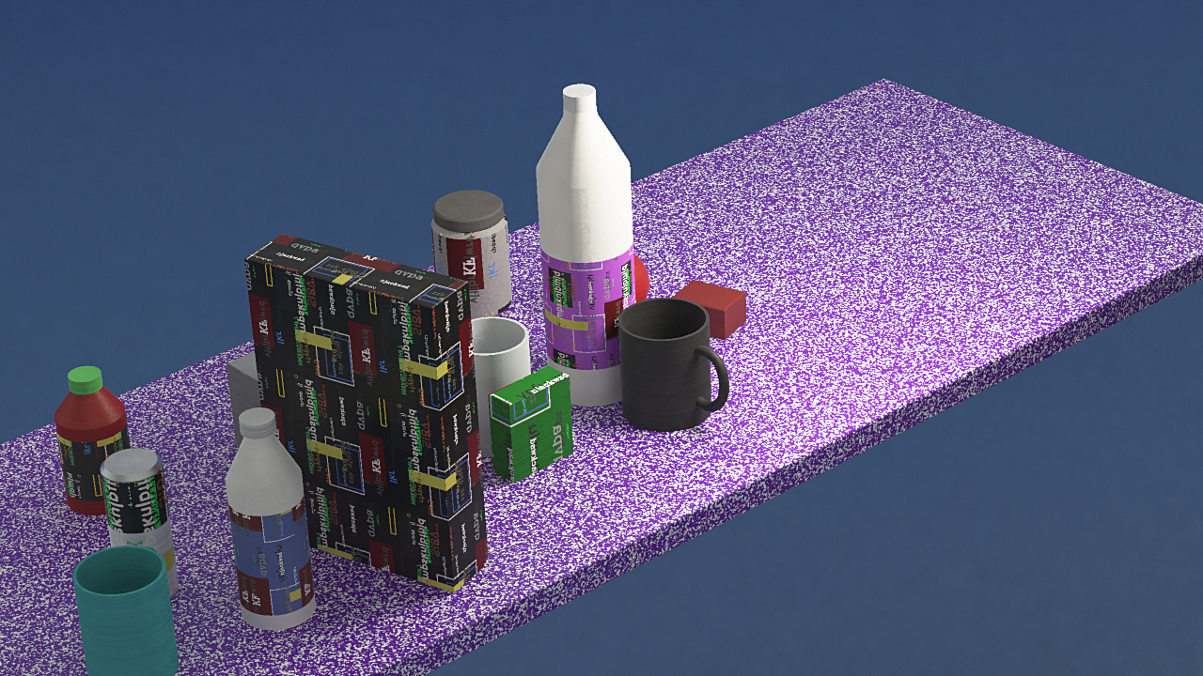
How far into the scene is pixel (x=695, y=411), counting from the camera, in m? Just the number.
2.82

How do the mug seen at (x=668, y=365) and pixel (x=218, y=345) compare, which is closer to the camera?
mug seen at (x=668, y=365)

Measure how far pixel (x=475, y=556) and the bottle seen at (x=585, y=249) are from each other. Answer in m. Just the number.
0.34

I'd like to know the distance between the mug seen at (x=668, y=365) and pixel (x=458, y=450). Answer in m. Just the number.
0.31

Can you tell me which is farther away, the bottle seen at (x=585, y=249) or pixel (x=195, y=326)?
pixel (x=195, y=326)

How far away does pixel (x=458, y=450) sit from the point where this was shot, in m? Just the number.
2.55

